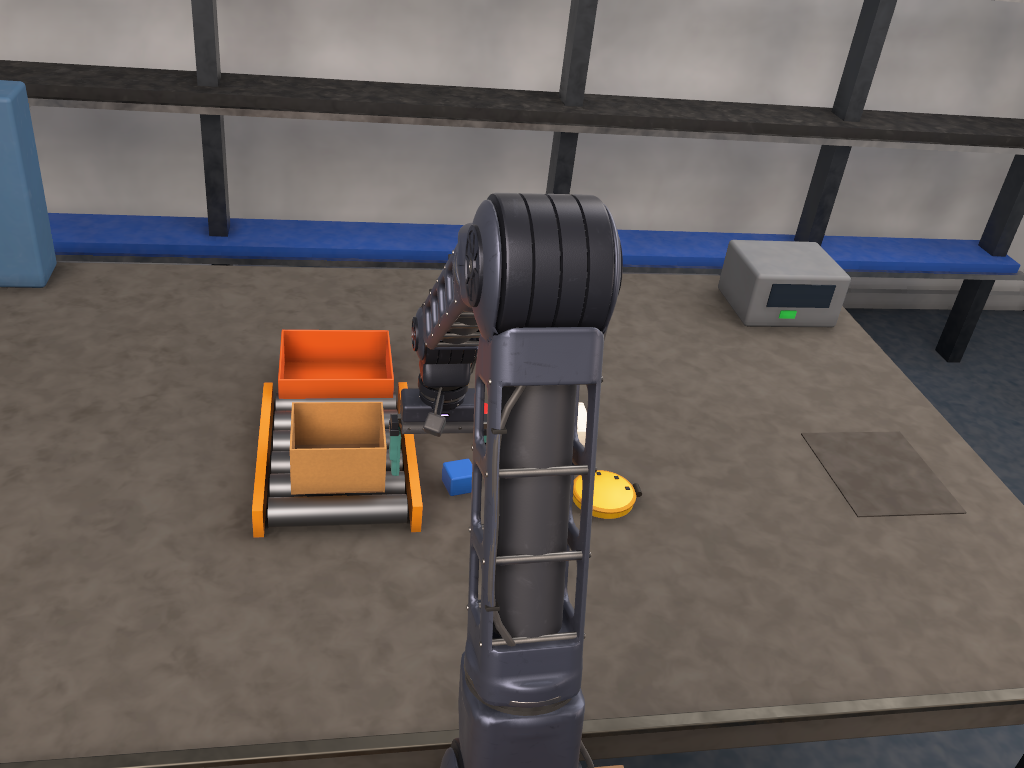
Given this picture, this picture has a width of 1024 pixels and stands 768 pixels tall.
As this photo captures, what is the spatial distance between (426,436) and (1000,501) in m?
1.09

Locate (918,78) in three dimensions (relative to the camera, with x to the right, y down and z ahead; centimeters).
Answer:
(162.7, -122.3, 378.9)

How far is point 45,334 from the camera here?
6.311 feet

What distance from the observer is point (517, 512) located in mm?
801

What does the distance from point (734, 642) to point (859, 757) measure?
3.705ft

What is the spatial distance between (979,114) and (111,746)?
13.095ft

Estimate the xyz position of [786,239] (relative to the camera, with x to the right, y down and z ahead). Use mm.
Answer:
(1057, -556, 3645)

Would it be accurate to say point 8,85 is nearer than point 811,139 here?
Yes

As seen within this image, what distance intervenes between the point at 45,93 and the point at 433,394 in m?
2.12

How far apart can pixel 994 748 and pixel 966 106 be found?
2.65 metres

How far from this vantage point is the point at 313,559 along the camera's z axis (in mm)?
1478

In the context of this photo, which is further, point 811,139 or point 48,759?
point 811,139

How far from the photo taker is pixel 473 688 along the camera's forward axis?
0.85 metres

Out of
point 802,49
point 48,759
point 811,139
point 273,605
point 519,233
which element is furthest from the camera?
point 802,49

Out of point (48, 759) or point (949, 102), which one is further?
point (949, 102)

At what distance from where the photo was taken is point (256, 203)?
11.927 ft

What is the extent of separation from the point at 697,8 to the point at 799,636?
2.71 m

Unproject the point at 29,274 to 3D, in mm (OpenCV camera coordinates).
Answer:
(-1042, -236, 2045)

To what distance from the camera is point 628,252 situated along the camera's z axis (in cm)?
339.5

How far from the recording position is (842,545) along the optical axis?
163.8 centimetres

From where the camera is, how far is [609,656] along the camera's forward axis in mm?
1378

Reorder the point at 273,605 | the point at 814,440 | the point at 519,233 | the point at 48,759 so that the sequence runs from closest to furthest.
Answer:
the point at 519,233 < the point at 48,759 < the point at 273,605 < the point at 814,440

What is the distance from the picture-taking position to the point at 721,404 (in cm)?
197.0
